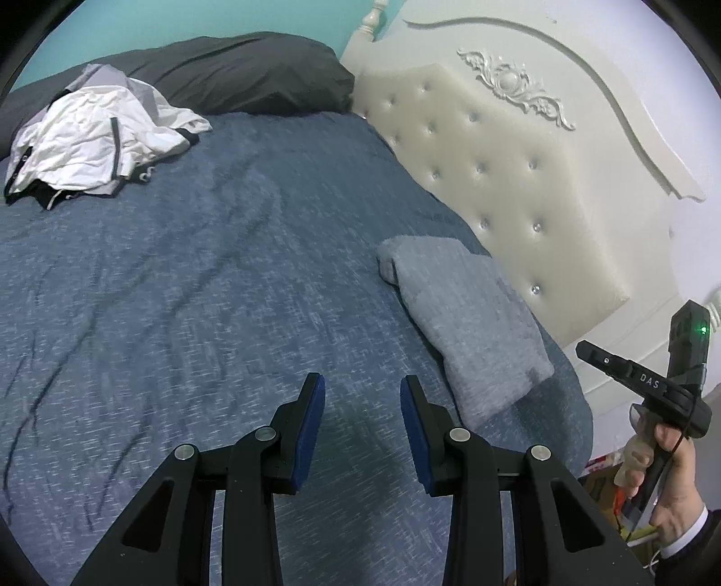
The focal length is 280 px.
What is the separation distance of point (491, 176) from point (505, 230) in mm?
134

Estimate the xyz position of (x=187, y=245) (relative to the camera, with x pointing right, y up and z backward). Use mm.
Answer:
(-252, 89, -324)

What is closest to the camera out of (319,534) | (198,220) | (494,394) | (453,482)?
(453,482)

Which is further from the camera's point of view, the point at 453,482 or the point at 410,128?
the point at 410,128

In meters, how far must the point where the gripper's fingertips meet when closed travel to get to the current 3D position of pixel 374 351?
0.220

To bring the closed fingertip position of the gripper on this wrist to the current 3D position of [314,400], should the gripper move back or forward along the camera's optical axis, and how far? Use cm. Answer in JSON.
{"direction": "back", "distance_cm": 3.9}

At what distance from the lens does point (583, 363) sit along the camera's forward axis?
0.476 metres

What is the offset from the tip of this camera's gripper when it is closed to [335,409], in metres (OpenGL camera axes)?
(-0.033, -0.075, -0.158)

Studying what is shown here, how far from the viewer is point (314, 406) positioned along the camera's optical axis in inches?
3.57

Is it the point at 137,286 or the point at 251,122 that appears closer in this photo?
the point at 137,286

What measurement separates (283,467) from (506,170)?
667mm

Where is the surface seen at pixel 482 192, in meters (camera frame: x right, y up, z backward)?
(0.278, 0.279, -0.580)

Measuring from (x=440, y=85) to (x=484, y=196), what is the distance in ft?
1.154

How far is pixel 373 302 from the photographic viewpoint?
400 mm

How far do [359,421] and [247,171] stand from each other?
1.647 feet

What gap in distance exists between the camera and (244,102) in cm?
56.5

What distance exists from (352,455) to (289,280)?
0.237 m

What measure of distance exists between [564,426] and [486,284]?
310 mm

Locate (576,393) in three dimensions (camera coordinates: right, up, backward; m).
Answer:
(0.440, -0.176, -0.439)

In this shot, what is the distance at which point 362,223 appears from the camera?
50.9cm

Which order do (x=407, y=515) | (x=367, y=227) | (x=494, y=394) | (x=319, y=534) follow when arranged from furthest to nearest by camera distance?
(x=367, y=227), (x=494, y=394), (x=407, y=515), (x=319, y=534)

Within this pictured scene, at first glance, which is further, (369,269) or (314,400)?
(369,269)

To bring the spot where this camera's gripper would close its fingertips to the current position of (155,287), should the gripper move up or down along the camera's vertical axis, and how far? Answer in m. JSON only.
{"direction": "up", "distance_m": 0.062}

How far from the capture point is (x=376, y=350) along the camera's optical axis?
352 millimetres

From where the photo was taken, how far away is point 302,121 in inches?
27.04

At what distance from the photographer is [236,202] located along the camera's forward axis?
41.4 cm

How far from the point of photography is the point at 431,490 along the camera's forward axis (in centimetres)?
6.2
